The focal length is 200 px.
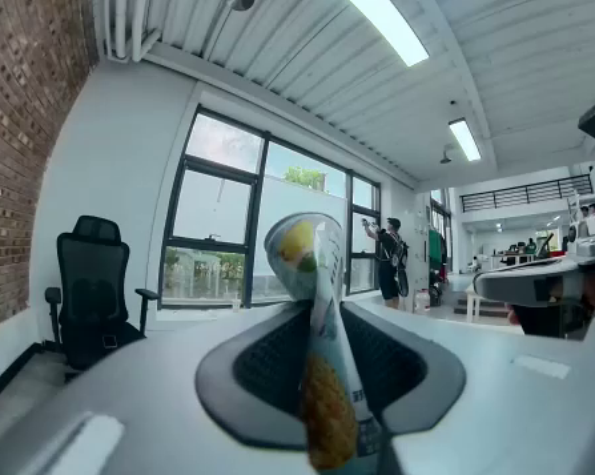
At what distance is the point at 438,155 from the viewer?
2797 mm

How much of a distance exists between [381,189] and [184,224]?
11.247 feet

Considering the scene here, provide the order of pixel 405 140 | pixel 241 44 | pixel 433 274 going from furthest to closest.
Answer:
1. pixel 433 274
2. pixel 405 140
3. pixel 241 44

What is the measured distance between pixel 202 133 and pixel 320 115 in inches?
57.78

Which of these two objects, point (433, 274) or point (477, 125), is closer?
point (477, 125)

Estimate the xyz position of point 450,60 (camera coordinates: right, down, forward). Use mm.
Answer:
(1364, -1581, 1076)

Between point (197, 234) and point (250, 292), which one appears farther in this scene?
point (250, 292)

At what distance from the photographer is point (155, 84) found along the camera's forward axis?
136.6 cm

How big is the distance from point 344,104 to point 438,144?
1742 mm

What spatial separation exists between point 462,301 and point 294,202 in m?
3.553

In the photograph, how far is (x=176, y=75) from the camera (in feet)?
4.797

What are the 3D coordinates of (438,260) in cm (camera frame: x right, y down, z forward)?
(325.4, 61.8, 404.6)

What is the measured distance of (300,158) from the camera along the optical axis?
2729 mm

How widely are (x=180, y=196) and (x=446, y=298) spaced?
16.180 ft

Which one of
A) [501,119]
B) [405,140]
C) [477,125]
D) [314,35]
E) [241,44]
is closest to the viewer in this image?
[314,35]

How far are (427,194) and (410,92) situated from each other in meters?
3.873

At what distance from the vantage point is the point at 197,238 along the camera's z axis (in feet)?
6.411

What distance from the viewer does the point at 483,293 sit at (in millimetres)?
147

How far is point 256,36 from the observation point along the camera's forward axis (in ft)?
4.102

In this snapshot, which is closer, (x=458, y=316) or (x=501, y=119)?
(x=501, y=119)

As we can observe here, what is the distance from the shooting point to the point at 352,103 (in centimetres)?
199.2

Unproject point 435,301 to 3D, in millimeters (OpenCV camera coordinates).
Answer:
(2751, 1387, 3495)

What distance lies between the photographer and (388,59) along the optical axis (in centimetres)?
128.1
